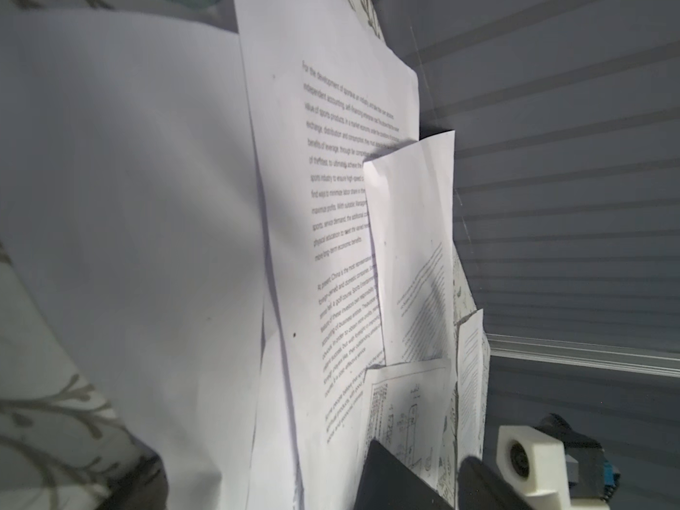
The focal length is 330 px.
(1) Up or down: which image direction moves the gripper away from the paper @ (89, 115)?
Solution: Down.
(2) if the gripper stays where it is, does the paper @ (89, 115) have to go left to line up with it?
Solution: No.
